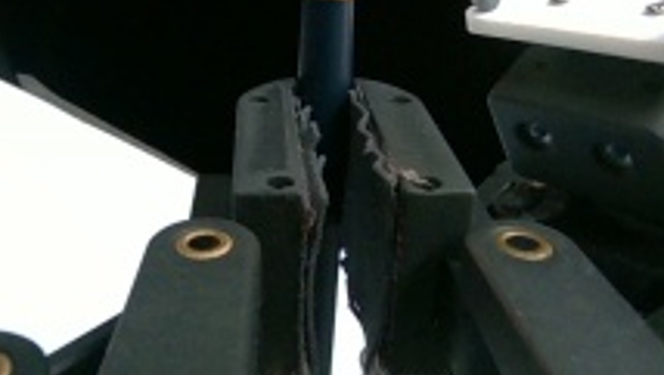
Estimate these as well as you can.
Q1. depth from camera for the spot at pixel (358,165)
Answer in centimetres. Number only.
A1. 9.0

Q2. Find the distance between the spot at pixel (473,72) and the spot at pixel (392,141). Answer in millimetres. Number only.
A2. 1053

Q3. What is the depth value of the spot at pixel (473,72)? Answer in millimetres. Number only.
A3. 1101

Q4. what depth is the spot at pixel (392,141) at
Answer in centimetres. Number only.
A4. 8.7

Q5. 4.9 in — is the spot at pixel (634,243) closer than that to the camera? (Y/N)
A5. N.

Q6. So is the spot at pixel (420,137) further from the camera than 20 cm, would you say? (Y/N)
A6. N.

